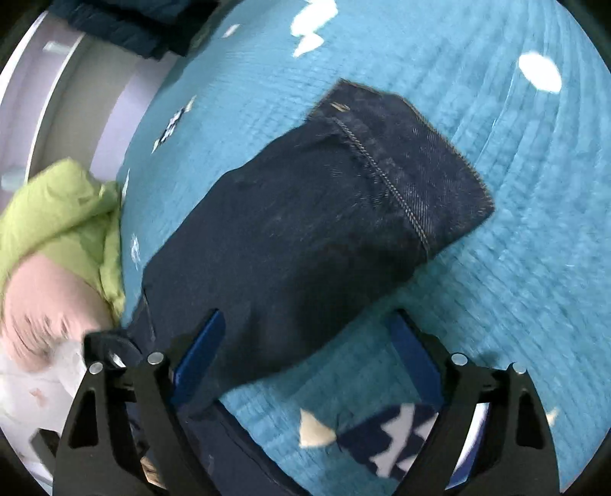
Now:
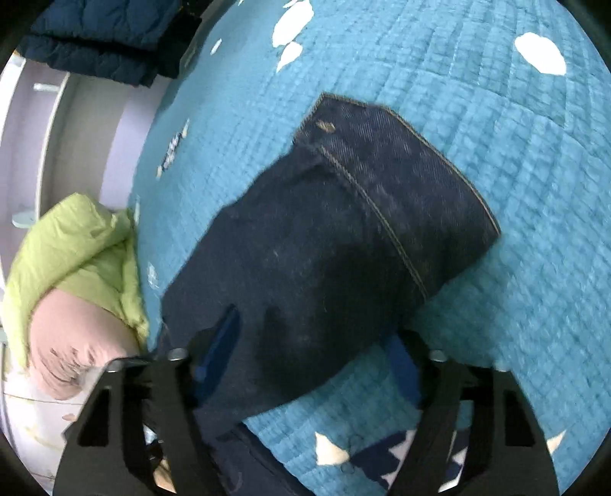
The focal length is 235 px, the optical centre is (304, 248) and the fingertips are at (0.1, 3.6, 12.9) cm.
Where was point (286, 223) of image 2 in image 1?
[293, 188]
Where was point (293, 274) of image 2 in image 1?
[294, 239]
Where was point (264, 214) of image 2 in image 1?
[270, 179]
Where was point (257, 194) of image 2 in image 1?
[266, 160]
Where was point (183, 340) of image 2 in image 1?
[163, 311]
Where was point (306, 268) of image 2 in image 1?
[309, 232]
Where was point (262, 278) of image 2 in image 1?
[260, 242]
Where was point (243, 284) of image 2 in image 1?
[238, 249]
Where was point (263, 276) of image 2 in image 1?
[262, 240]
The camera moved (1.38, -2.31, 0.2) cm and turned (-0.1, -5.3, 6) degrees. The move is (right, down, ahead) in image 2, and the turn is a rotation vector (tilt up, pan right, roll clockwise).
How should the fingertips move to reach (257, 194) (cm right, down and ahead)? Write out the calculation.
In image 1: (266, 160)
Lens distortion: too large to triangulate
Estimated depth: about 15.7 cm
Right of the camera: about -3.3 cm
Down from the camera: about -3.7 cm
From the fingertips = (right, down, depth) - fingertips = (-3.3, -3.7, 15.7) - (0.1, 3.6, 12.9) = (-3.4, -7.3, 2.8) cm
Between the fingers? no
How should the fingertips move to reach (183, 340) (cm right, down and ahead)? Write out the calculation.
In image 1: (163, 311)
Lens distortion: too large to triangulate
Estimated depth: about 23.9 cm
Right of the camera: about -14.5 cm
Down from the camera: about 11.0 cm
From the fingertips = (right, down, depth) - fingertips = (-14.5, 11.0, 23.9) - (0.1, 3.6, 12.9) = (-14.6, 7.4, 11.0) cm
Between the fingers? no
